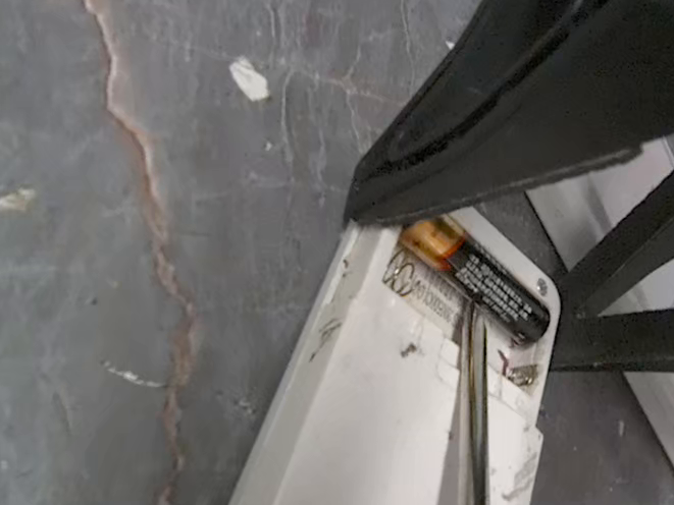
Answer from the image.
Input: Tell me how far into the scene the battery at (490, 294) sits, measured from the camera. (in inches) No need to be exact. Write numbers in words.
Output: five inches
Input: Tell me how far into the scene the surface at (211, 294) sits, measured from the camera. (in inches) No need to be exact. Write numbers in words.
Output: five inches
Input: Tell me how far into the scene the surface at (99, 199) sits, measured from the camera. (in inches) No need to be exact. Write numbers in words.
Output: five inches
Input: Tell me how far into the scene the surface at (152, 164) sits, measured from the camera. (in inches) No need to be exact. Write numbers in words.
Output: five inches
